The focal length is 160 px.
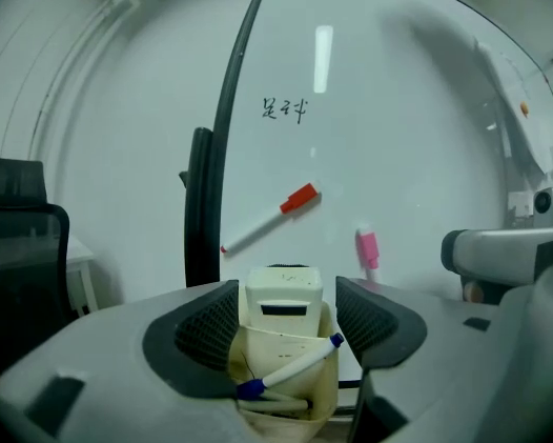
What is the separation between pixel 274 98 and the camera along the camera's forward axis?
0.137 meters

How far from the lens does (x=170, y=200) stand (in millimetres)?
329

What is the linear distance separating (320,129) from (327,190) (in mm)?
60

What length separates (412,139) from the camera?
117 millimetres

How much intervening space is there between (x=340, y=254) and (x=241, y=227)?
0.097 metres

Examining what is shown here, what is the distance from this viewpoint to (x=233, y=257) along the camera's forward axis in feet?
0.518

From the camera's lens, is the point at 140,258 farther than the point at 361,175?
Yes

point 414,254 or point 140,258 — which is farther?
point 140,258

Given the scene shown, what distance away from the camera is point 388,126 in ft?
0.396

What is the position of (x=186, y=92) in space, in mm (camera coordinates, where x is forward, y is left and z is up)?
(301, 239, 325)

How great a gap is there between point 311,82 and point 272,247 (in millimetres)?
177

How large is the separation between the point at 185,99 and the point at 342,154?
0.417 metres

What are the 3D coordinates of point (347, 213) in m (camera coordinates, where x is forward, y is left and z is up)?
(0.137, -0.065, 0.007)

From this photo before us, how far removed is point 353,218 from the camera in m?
0.136

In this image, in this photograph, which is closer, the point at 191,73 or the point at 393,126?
the point at 393,126

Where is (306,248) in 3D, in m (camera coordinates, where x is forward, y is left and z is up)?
(0.146, -0.028, -0.026)

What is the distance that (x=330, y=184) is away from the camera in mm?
137

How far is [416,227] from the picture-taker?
0.415 feet

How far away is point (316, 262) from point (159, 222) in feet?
1.247

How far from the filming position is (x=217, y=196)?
15.9cm

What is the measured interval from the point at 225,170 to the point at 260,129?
0.179 ft
